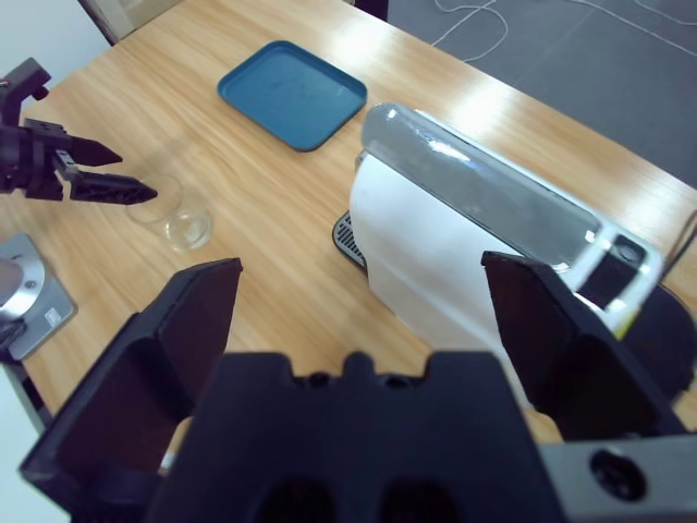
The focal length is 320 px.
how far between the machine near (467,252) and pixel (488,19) 207.4 cm.
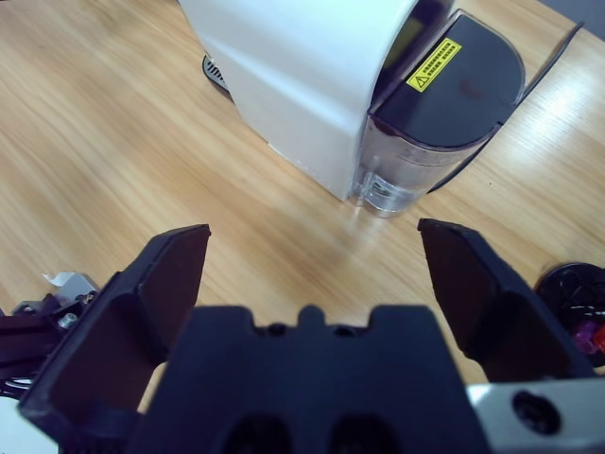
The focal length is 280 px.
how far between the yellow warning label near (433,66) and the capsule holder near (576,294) 29.0 cm.
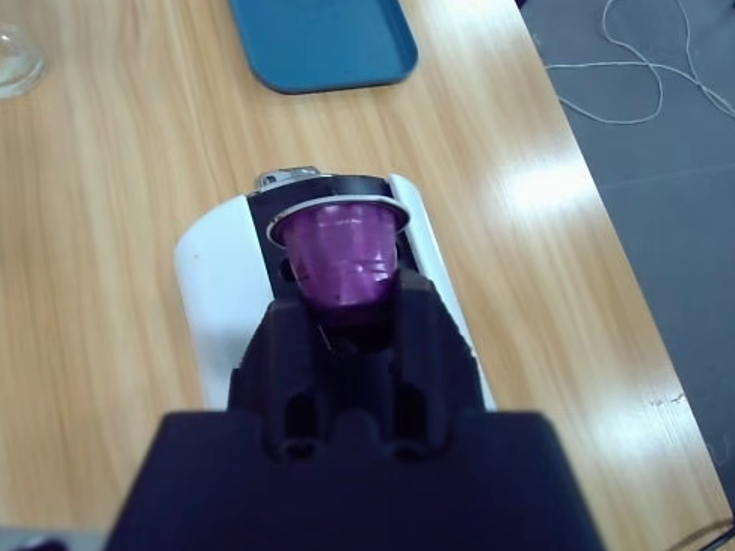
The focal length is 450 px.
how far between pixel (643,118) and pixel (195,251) 192.0 cm.
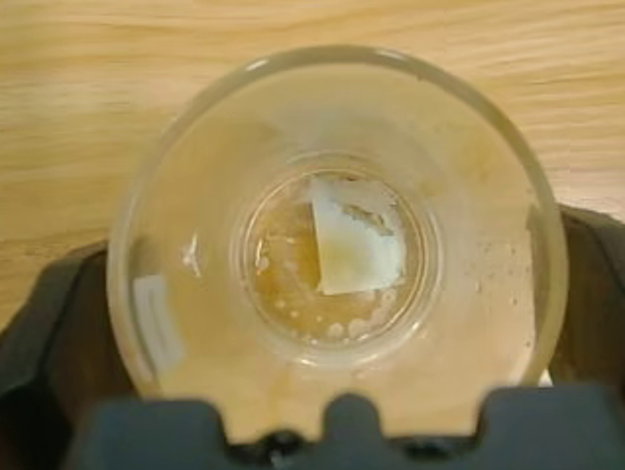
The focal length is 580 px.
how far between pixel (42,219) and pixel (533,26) 15.4 cm.
